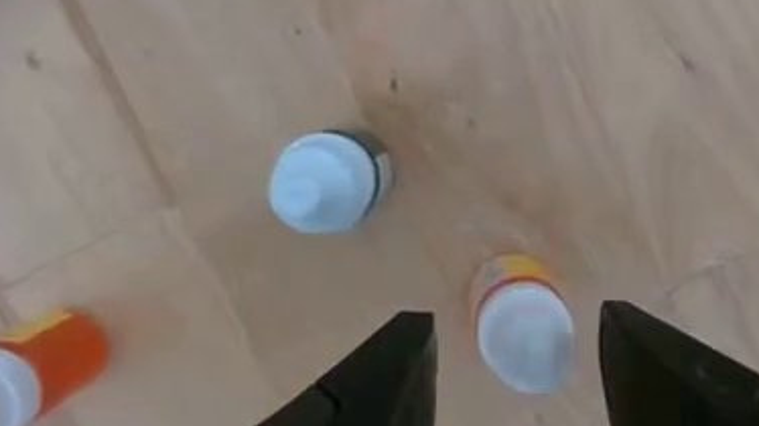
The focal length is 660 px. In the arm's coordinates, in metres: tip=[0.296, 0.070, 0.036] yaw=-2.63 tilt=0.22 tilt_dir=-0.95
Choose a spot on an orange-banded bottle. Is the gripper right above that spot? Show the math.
Orange-banded bottle: pixel (522, 327)
Where the gripper would land: (518, 323)
Offset right in the picture: about 0.000 m
Offset up in the picture: about -0.001 m
Picture right, in the arm's axes = (cos(yaw), sin(yaw)) = (cos(-2.63), sin(-2.63)) = (-0.872, -0.490)
Picture up, in the arm's axes = (-sin(yaw), cos(yaw)) = (0.490, -0.872)
Move = offset right * picture right + offset up * picture up = 0.000 * (-0.872, -0.490) + (-0.001) * (0.490, -0.872) = (0.000, 0.001) m
Goal = tip + move = (0.296, 0.070) + (0.000, 0.001) = (0.296, 0.071) m
Distance to move = sqrt(0.000^2 + 0.001^2) = 0.001 m
Lined up (within 0.02 m)? 0.001 < 0.02, so yes
